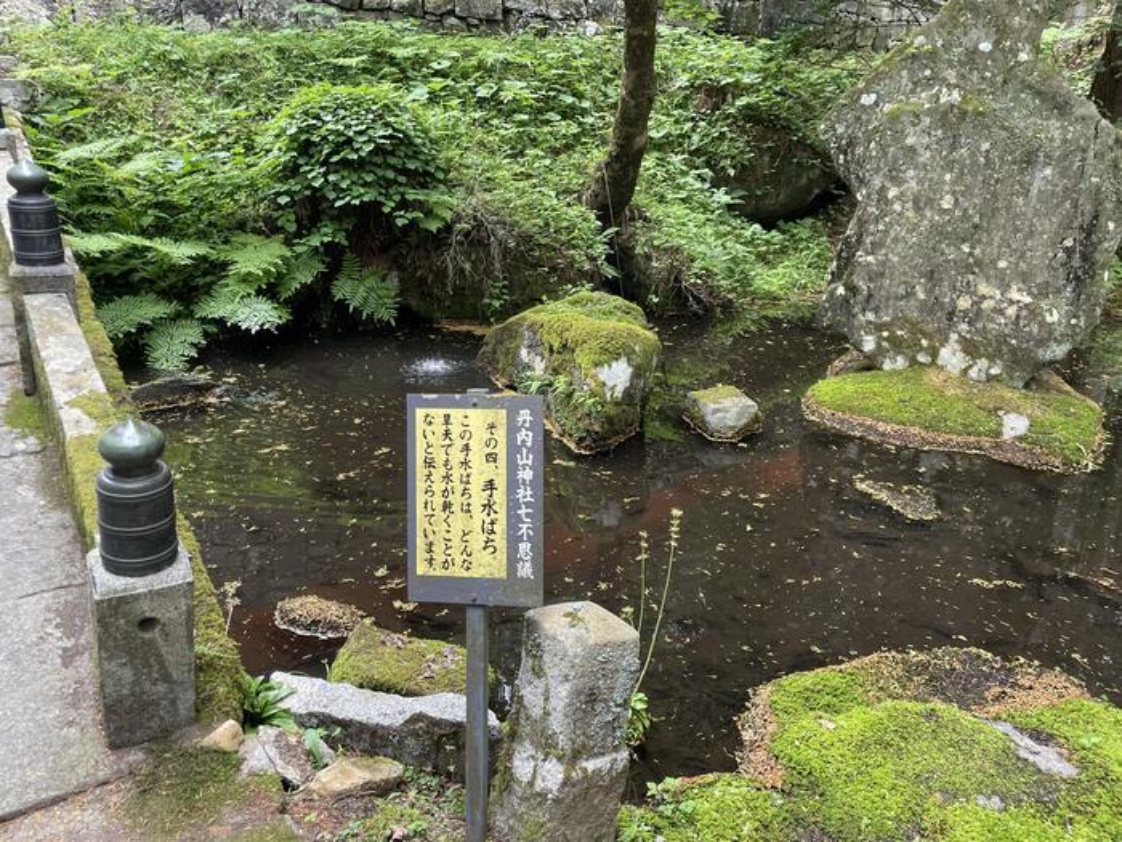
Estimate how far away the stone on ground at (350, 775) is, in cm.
349.6
